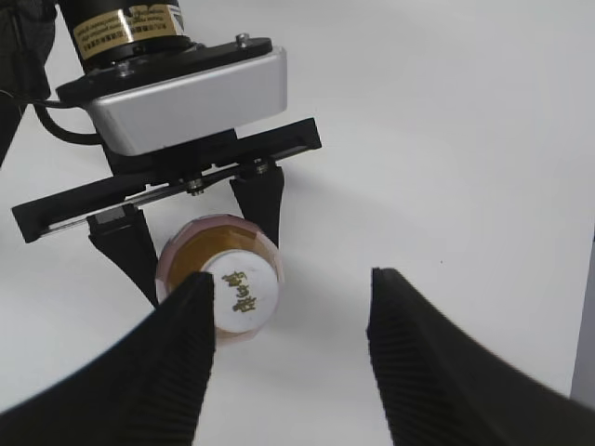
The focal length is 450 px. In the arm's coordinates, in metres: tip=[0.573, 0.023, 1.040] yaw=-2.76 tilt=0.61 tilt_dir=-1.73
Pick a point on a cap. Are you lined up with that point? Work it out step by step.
Cap: at (241, 295)
Where the gripper would land if it went straight down: (252, 288)
Gap right in the image ≈ -0.004 m
Gap up in the image ≈ -0.003 m
Image right, in the arm's axes = (cos(yaw), sin(yaw)) = (cos(-2.76), sin(-2.76)) = (-0.928, -0.372)
Image up, in the arm's axes = (-sin(yaw), cos(yaw)) = (0.372, -0.928)
Move = gap right × image right + gap up × image up = -0.004 × (-0.928, -0.372) + (-0.003) × (0.372, -0.928) = (0.003, 0.004) m
Goal = tip + move = (0.573, 0.023) + (0.003, 0.004) = (0.576, 0.027) m
Length of the move = √(0.003² + 0.004²) = 0.005 m
Lined up (within 0.02 m)? 0.005 < 0.02, so yes
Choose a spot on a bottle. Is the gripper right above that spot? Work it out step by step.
Bottle: at (186, 255)
Where the gripper would land if it went straight down: (252, 288)
Gap right in the image ≈ -0.016 m
Gap up in the image ≈ 0.011 m
Image right, in the arm's axes = (cos(yaw), sin(yaw)) = (cos(-2.76), sin(-2.76)) = (-0.928, -0.372)
Image up, in the arm's axes = (-sin(yaw), cos(yaw)) = (0.372, -0.928)
Move = gap right × image right + gap up × image up = -0.016 × (-0.928, -0.372) + 0.011 × (0.372, -0.928) = (0.019, -0.004) m
Goal = tip + move = (0.573, 0.023) + (0.019, -0.004) = (0.592, 0.019) m
Length of the move = √(0.019² + (-0.004)²) = 0.019 m
Lined up (within 0.02 m)? 0.019 < 0.02, so yes
